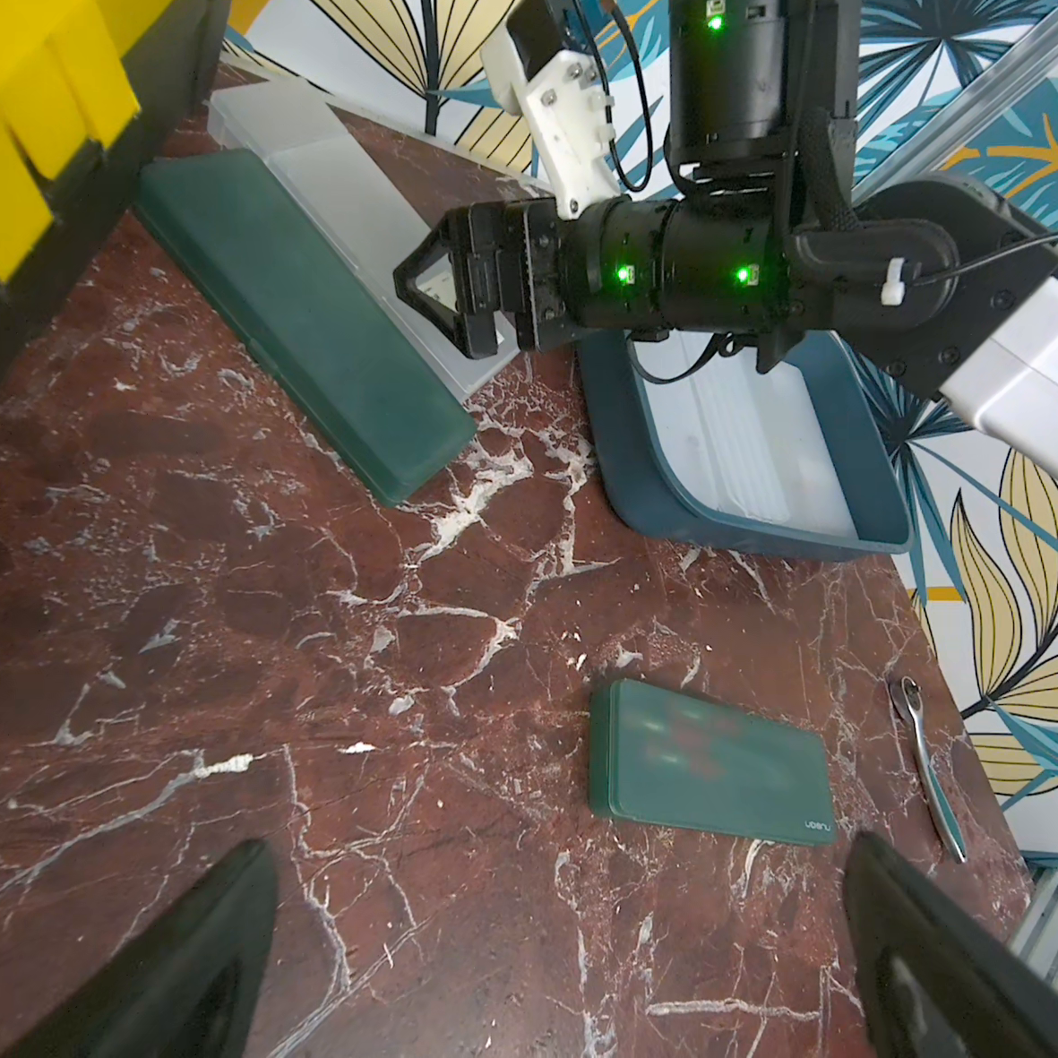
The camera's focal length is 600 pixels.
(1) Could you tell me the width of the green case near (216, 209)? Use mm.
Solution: 74
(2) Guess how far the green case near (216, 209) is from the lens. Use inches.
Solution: 12.2
